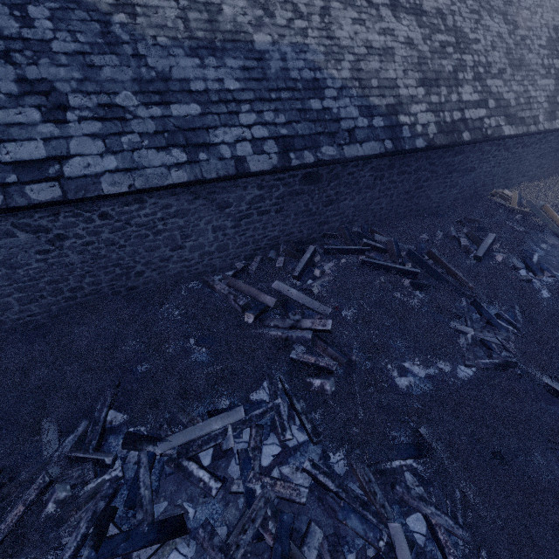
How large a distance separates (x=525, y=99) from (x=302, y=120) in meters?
9.37

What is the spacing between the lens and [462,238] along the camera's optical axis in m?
9.03

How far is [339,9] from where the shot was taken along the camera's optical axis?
270 inches

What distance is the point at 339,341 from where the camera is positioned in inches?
242

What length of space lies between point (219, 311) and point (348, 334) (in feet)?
9.64

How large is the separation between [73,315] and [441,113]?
10.7m

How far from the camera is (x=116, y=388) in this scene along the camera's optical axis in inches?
195

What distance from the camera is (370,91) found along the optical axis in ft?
23.2

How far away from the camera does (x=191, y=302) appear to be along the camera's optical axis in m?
6.47

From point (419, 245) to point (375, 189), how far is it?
6.85 feet

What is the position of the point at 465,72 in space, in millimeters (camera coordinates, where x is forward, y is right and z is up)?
(8617, 5722, 6369)

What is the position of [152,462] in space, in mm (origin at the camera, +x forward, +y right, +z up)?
(4312, -1961, -2823)

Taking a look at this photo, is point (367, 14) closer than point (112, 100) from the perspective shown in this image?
No

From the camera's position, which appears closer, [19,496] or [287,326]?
[19,496]

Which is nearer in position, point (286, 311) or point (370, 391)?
point (370, 391)

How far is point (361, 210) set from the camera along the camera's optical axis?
852cm

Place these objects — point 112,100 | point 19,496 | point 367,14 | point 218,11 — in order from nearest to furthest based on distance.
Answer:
point 19,496
point 112,100
point 218,11
point 367,14

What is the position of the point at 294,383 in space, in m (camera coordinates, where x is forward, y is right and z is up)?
(5.28, 0.29, -1.95)

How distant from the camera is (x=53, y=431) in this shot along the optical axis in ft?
14.4

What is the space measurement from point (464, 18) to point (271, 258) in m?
10.0

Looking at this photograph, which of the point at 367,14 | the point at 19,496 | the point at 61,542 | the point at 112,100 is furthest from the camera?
the point at 367,14

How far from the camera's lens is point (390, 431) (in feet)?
15.3

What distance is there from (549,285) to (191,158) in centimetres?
1011
